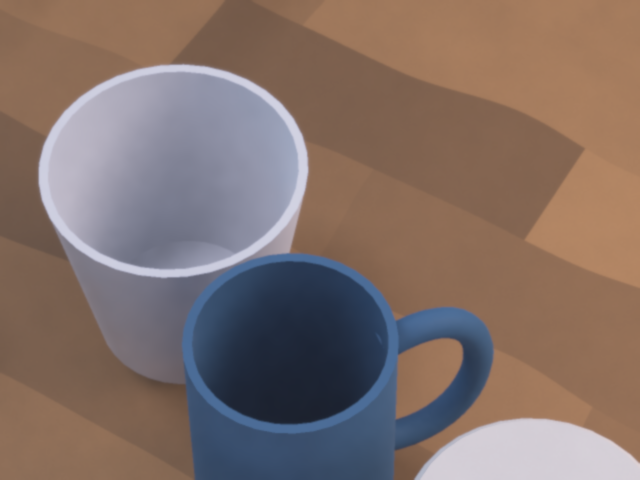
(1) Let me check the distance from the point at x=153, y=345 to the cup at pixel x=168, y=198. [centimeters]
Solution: 6.5 cm.
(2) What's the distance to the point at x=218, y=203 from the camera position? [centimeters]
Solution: 85.0 cm.
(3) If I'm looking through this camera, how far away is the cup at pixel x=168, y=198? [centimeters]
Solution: 85.0 cm.
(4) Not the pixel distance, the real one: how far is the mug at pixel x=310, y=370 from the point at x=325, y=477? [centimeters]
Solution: 6.8 cm.
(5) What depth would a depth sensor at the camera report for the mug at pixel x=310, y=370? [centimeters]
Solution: 79.0 cm.
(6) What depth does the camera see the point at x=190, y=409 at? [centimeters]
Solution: 73.6 cm.
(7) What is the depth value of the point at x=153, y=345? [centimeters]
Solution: 80.8 cm.
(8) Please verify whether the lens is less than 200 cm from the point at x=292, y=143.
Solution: Yes.
